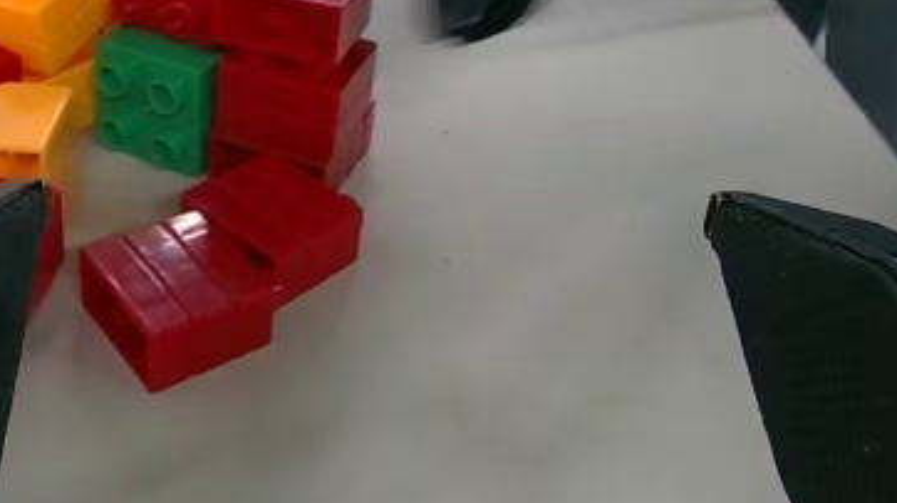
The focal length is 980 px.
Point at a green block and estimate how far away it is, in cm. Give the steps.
Location: (152, 80)
Edges: (146, 159), (160, 38)
Size in the image = √((160 − 146)² + (159 − 38)²) = 122 px
Real size ≈ 3.1 cm
Distance = focal length × real size / size in the image = 980 × 3.1 / 122 = 24.9 cm
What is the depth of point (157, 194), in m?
0.235
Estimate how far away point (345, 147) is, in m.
0.234
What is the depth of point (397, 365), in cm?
19.1
